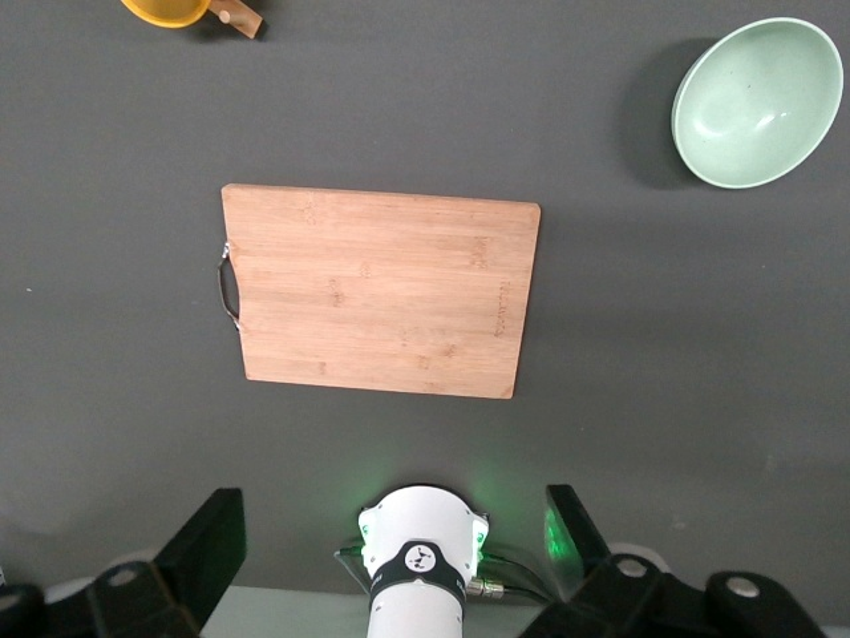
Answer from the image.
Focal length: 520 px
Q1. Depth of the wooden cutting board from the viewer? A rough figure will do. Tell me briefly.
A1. The wooden cutting board is at a depth of 57 centimetres.

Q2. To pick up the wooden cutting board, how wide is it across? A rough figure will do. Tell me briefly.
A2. Width-wise, the wooden cutting board comes in at 32 centimetres.

